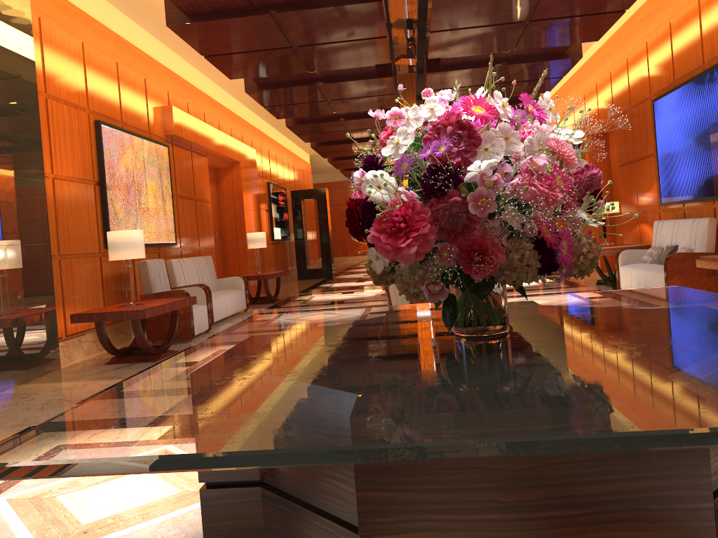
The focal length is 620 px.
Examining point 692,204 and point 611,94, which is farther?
point 611,94

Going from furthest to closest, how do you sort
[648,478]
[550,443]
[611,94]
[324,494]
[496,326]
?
[611,94]
[496,326]
[324,494]
[648,478]
[550,443]

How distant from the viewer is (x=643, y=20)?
28.8 ft

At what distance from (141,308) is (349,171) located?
50.4ft

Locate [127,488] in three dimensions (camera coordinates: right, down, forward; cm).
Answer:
(-101, 107, 272)

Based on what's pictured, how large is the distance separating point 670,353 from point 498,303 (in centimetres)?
43

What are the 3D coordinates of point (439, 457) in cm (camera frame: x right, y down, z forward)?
(10, 27, 79)

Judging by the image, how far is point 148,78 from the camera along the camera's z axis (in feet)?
28.4

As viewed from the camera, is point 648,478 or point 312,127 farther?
point 312,127

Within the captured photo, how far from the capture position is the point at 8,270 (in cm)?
525

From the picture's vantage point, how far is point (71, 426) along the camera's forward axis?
39.4 inches

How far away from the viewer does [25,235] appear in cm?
552

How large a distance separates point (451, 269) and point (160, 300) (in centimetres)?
571

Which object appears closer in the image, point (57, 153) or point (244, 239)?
point (57, 153)

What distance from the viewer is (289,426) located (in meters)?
0.90

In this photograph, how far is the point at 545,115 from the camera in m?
1.43

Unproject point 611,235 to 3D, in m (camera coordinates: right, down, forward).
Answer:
(4.80, -0.17, 11.80)

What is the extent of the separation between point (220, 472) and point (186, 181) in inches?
347

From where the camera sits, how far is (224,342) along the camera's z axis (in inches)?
69.8

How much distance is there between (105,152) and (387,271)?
630 centimetres

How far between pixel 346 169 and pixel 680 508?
19.9 meters

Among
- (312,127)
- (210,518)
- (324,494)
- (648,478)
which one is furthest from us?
(312,127)

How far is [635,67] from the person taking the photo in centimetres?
913
